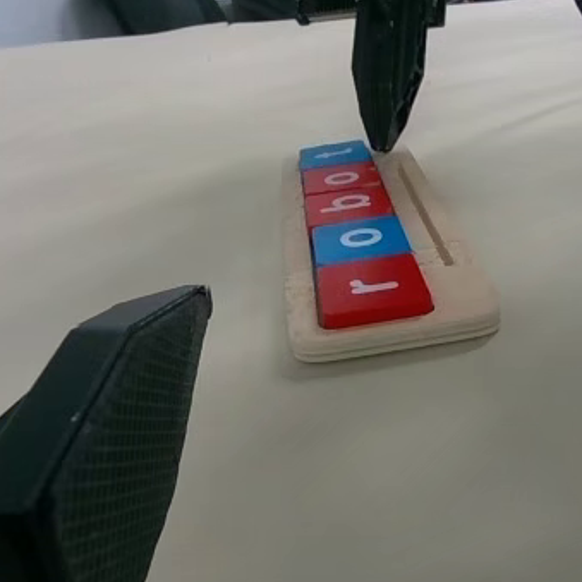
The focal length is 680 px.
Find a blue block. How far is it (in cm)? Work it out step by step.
Location: (375, 237)
Opposite edges: (312, 246), (404, 233)
Apparent size = √((404 − 312)² + (246 − 233)²) = 93 px
Physical size ≈ 3.1 cm
Distance from the camera = focal length × physical size ÷ apparent size = 680 × 3.1 ÷ 93 = 22.7 cm
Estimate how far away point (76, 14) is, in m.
0.995
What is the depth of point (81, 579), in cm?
6.2
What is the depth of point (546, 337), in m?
0.186
